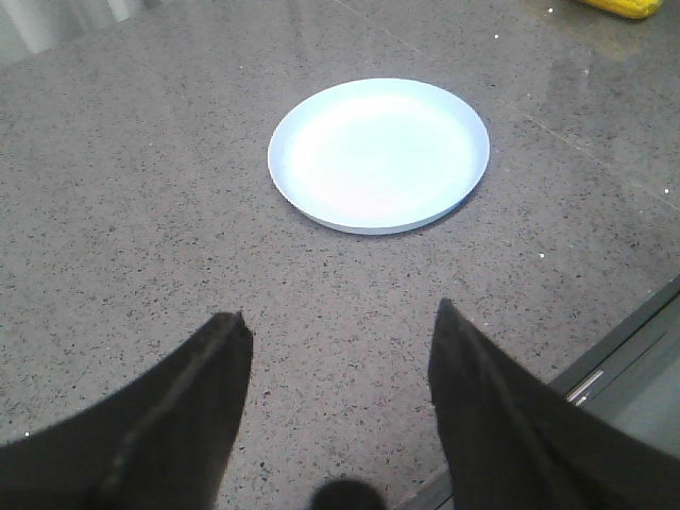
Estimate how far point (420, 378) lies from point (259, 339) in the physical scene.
roughly 11 cm
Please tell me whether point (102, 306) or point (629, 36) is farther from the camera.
point (629, 36)
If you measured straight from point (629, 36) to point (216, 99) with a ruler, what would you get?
roughly 42 cm
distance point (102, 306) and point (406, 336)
roughly 22 cm
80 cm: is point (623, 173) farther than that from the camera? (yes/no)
no
